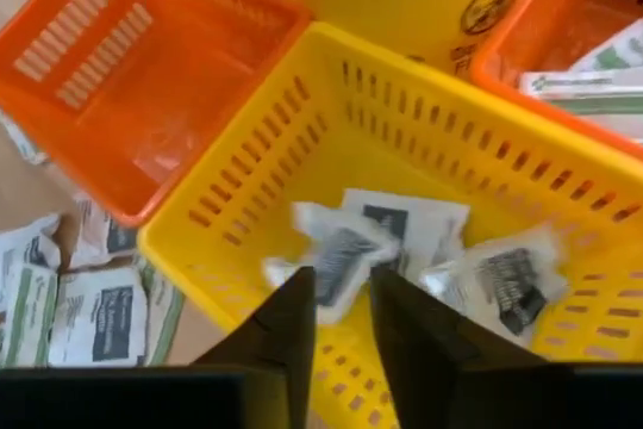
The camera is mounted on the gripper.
Would the green-striped packet @ (32, 279) be on the right or left hand side of a person looking over the camera's shoulder?
A. left B. right
A
If the green-striped packet @ (32, 279) were pushed directly toward the centre of the photo, which way would it move in the image, right or left?
A. right B. left
A
